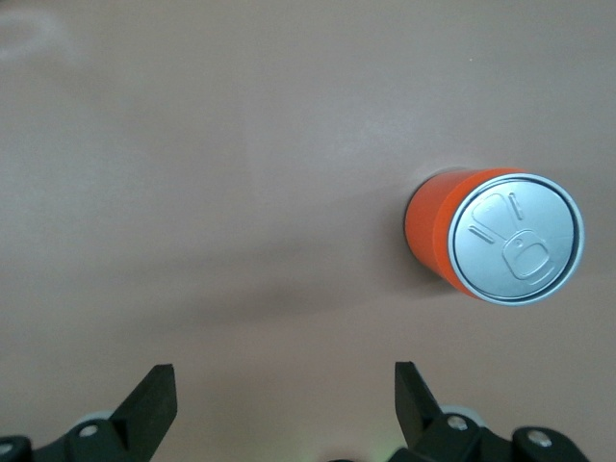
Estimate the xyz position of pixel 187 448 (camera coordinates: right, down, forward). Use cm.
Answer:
(-24.7, 43.1, 73.9)

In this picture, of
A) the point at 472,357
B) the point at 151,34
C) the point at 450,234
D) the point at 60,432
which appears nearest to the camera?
the point at 450,234

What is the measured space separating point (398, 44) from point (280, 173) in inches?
11.47

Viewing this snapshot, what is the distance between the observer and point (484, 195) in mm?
448

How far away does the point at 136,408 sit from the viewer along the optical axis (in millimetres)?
116

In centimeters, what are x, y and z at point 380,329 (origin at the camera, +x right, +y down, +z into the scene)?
(13.0, 18.0, 68.8)

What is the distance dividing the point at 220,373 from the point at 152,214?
12.92 inches

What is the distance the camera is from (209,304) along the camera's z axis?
2.274 ft

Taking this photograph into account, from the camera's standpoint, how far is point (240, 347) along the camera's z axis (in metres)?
0.703

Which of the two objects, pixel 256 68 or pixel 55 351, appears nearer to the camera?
pixel 256 68

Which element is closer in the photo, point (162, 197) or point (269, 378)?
point (162, 197)

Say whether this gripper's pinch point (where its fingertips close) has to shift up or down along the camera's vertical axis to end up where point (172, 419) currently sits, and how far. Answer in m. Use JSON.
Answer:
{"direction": "down", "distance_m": 0.040}

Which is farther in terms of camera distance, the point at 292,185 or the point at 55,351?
the point at 55,351

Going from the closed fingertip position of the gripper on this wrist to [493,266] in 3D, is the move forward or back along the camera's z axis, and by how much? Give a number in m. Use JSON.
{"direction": "forward", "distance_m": 0.296}

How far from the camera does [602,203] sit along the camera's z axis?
0.639 metres

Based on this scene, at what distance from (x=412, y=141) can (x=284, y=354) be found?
45.1cm

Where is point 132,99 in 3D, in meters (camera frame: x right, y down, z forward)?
(-0.310, -0.232, 0.644)

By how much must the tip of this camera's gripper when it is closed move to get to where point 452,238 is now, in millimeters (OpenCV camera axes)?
(187, -53, 296)

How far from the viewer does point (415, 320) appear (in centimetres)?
68.3

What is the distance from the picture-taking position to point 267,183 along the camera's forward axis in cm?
65.6

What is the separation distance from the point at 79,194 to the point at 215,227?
0.256 m

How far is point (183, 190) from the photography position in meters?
0.664

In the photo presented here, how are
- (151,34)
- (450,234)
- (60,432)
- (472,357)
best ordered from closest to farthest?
(450,234), (151,34), (472,357), (60,432)

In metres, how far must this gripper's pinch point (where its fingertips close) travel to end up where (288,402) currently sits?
0.615

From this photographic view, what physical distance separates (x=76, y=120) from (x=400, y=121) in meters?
0.568

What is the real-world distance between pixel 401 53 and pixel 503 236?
0.354 meters

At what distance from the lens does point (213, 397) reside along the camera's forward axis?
720 millimetres
